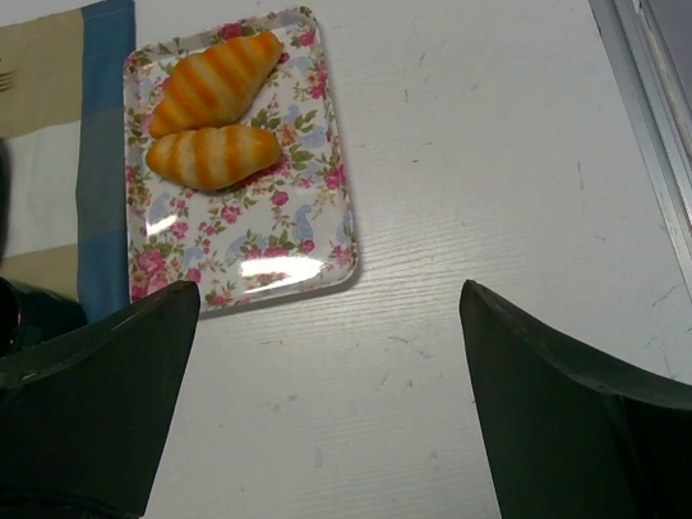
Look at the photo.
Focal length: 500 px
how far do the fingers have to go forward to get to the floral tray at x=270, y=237 Roughly 20.9 cm ahead of the tips.
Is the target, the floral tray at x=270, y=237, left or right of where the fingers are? Left, as far as I can tell.
